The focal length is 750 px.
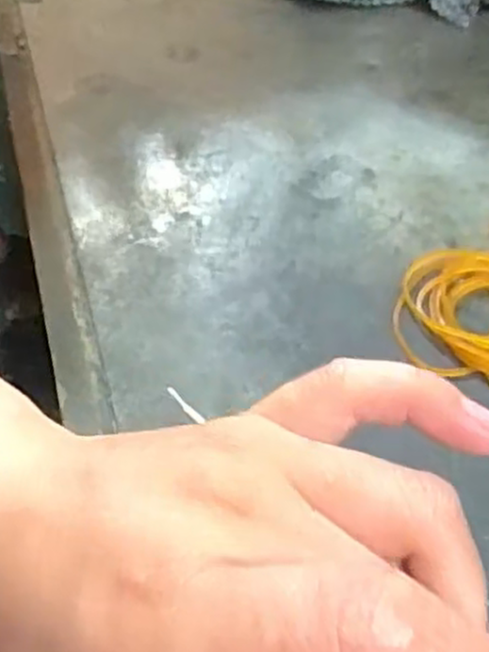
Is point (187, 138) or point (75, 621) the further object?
point (187, 138)

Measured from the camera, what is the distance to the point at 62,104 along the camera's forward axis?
1.406 feet

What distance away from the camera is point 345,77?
436 millimetres

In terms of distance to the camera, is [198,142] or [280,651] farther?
[198,142]

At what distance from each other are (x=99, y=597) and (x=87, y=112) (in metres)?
0.337

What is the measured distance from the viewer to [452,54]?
451 millimetres

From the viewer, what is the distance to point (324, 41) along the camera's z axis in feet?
1.531

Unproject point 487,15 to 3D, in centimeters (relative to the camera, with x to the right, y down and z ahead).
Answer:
(15.4, -19.9, 46.9)

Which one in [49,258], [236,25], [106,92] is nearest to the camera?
[49,258]

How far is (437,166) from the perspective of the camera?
370 mm

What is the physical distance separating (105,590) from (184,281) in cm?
19.6

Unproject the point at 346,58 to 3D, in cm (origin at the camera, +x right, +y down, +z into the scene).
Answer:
(6.2, -16.5, 44.9)

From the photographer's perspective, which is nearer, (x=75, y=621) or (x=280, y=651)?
(x=280, y=651)

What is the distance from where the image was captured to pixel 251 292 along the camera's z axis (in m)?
0.317

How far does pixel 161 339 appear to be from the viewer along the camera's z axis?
30.3 centimetres

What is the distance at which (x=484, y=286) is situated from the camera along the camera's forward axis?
1.022 feet

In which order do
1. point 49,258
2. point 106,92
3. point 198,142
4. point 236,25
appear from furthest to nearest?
point 236,25 > point 106,92 > point 198,142 > point 49,258

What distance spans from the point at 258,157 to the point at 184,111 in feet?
0.233

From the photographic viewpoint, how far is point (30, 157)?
398 millimetres

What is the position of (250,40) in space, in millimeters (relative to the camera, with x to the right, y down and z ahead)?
(3, -185, 470)

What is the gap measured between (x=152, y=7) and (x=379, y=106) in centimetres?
19.5

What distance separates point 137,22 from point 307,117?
16.5cm

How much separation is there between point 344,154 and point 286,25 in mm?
151
